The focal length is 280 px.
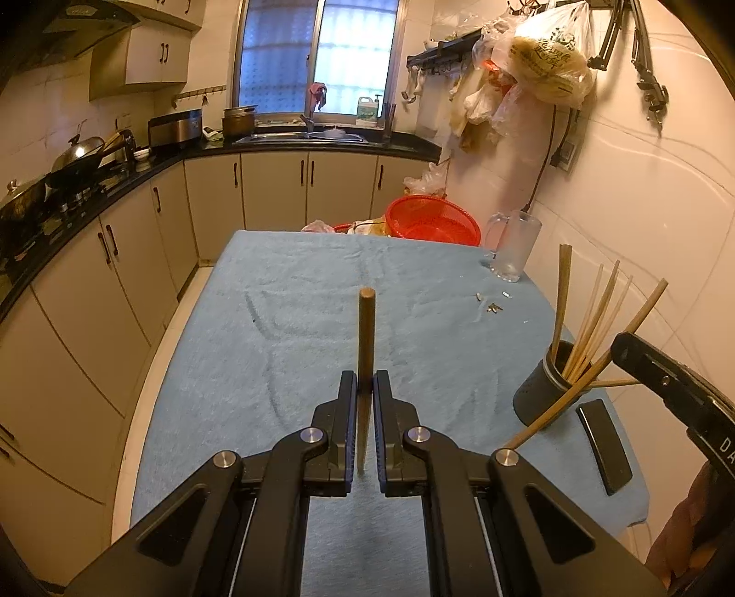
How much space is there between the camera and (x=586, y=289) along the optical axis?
52.6cm

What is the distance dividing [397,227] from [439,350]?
0.731m

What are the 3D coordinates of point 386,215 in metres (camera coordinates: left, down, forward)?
(-0.073, -0.296, 0.895)

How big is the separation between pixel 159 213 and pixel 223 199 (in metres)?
0.419

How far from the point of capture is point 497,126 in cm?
62.4

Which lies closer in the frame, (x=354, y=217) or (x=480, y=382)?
(x=480, y=382)

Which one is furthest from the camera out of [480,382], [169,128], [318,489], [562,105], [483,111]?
[169,128]

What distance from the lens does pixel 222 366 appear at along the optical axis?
324mm

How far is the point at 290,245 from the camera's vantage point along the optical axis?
56.9 cm

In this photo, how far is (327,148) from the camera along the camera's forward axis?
129.5 cm

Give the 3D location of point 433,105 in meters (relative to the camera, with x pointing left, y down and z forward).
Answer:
(-0.409, -1.167, 1.308)

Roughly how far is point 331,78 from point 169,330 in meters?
1.973

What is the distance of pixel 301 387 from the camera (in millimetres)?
322

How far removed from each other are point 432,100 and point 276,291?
1576 millimetres

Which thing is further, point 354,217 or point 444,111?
point 354,217

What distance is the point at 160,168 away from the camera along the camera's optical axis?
3.140ft

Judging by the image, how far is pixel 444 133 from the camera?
1.268m
